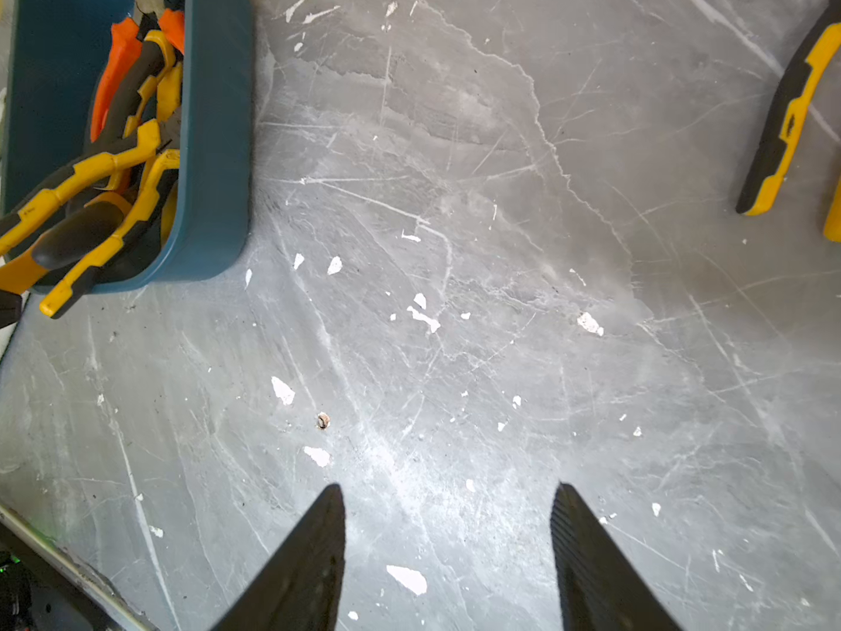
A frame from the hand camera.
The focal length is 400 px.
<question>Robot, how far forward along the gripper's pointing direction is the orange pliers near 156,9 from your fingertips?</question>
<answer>267 millimetres</answer>
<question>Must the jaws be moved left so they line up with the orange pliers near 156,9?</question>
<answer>yes</answer>
